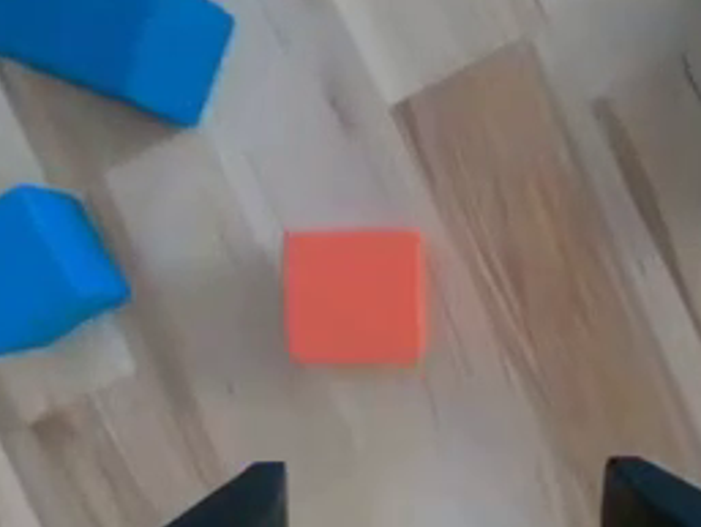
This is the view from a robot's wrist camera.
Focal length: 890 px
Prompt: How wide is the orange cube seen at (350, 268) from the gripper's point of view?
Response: 3.1 centimeters

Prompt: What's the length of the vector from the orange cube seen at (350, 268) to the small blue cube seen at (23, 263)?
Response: 7.6 centimeters

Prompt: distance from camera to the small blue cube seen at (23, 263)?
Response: 20.3 centimeters

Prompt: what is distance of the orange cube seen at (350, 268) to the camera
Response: 19.4 centimeters

